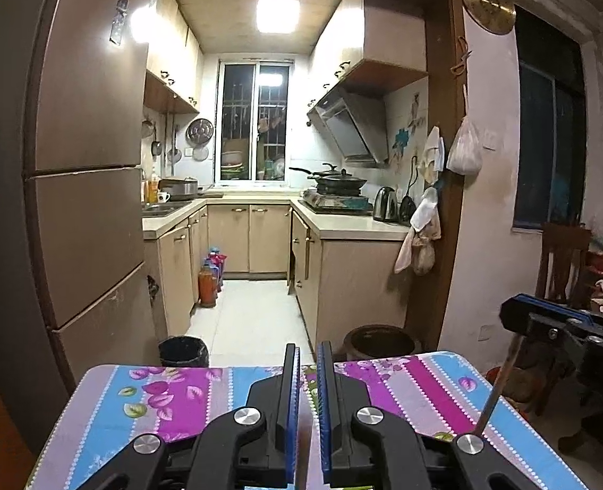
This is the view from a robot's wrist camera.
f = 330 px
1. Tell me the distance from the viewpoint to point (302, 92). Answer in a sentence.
Point (302, 92) has a depth from the camera of 10.7 feet.
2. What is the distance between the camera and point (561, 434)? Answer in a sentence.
The depth of point (561, 434) is 3.3 feet.
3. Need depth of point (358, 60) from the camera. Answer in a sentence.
The depth at point (358, 60) is 4.9 feet.
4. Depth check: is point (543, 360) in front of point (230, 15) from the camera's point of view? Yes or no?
Yes.
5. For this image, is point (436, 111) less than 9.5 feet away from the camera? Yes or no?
Yes.
